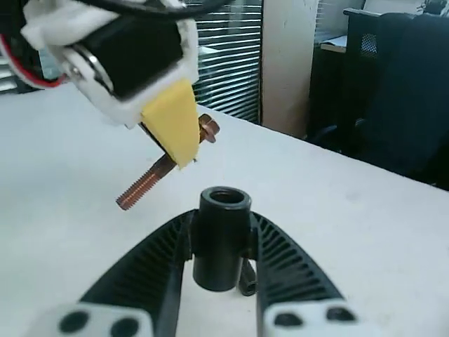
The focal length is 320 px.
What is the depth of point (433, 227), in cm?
36.3
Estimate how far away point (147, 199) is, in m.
0.363
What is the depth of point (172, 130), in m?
0.156
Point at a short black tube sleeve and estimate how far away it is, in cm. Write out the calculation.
Location: (223, 241)
Endpoints: (219, 291), (222, 186)
Size in the image = sqrt((222 - 219)^2 + (291 - 186)^2) = 105 px
Real size: about 4.4 cm
Depth = focal length * real size / size in the image = 320 * 4.4 / 105 = 13.4 cm
